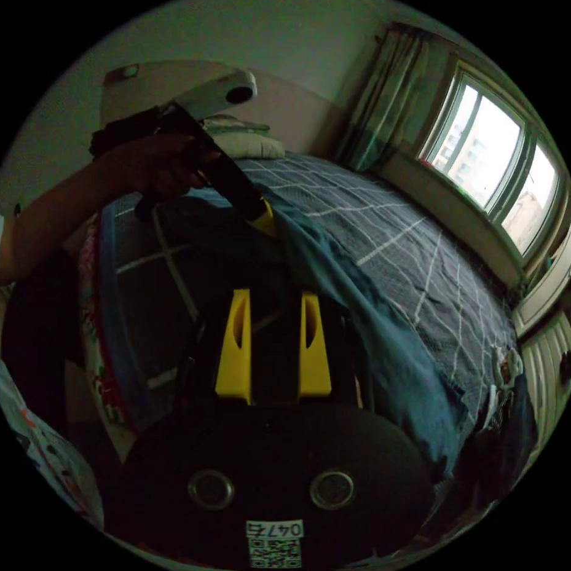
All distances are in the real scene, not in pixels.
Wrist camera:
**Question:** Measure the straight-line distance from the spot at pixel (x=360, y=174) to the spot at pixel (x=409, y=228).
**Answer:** 993 millimetres

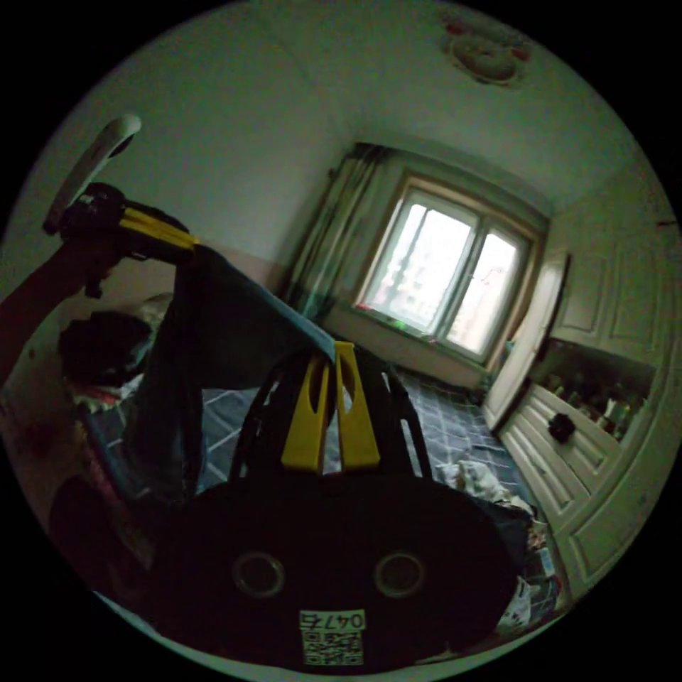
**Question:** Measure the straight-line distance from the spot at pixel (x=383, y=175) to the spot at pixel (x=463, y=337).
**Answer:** 2353 millimetres

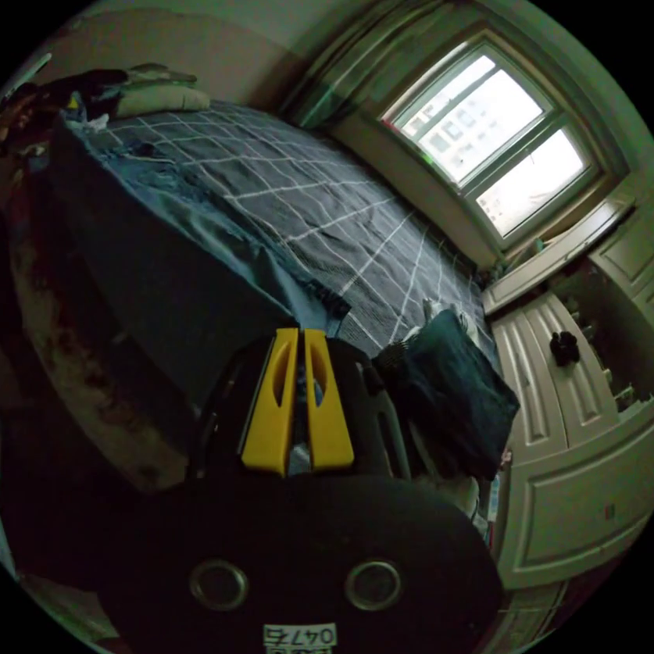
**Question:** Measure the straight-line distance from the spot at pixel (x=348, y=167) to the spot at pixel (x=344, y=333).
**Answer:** 1537 millimetres

